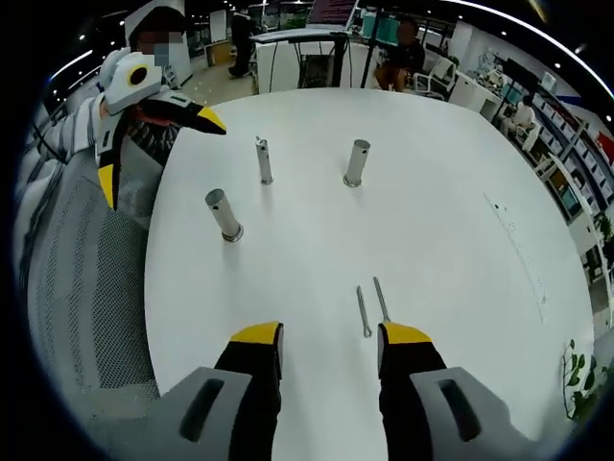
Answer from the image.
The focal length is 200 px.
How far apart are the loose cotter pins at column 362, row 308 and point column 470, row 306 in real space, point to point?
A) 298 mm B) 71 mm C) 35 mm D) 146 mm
D

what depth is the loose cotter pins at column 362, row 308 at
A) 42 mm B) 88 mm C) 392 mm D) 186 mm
D

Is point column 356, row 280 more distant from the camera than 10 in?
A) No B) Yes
A

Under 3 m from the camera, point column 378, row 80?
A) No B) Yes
B

